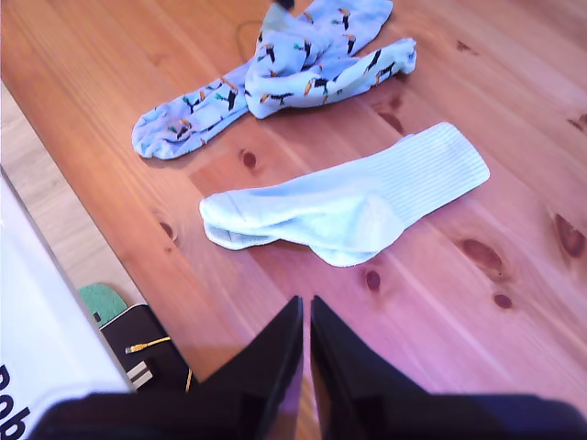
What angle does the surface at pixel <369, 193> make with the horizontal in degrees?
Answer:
29 degrees
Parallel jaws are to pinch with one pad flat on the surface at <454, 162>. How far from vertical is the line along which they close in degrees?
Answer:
21 degrees
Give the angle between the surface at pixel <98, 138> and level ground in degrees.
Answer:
0 degrees
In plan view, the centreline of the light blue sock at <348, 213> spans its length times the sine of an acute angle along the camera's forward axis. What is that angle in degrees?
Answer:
26 degrees
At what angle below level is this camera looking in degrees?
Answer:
64 degrees
